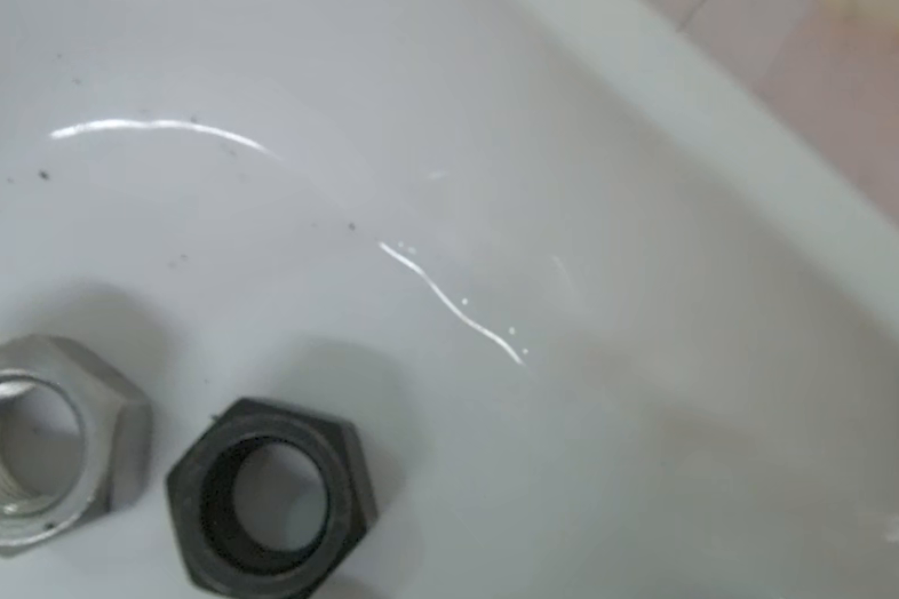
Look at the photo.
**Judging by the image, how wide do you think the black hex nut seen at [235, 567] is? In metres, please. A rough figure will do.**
The black hex nut seen at [235, 567]: about 0.03 metres.

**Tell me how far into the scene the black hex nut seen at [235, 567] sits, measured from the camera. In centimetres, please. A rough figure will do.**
Looks like 10 centimetres.

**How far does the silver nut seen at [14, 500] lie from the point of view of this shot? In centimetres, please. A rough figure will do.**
10 centimetres from the camera.

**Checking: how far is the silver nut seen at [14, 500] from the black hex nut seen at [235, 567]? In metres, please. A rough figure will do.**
Approximately 0.03 metres.

